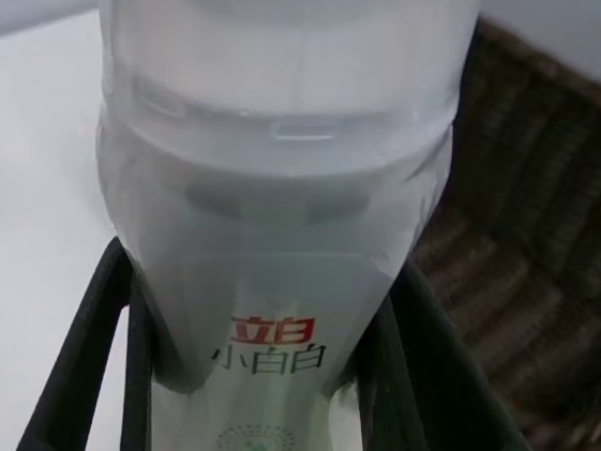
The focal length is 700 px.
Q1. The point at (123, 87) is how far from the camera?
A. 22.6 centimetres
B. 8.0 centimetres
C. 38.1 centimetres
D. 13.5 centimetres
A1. B.

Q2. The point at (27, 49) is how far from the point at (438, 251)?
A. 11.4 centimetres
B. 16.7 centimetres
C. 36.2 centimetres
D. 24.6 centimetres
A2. C.

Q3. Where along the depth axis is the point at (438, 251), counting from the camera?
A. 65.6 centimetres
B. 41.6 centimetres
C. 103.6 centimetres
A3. B.

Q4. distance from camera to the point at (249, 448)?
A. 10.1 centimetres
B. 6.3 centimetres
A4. A.

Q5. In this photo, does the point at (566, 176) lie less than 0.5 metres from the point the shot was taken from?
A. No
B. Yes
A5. B.

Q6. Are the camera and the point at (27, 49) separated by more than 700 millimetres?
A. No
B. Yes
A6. A.

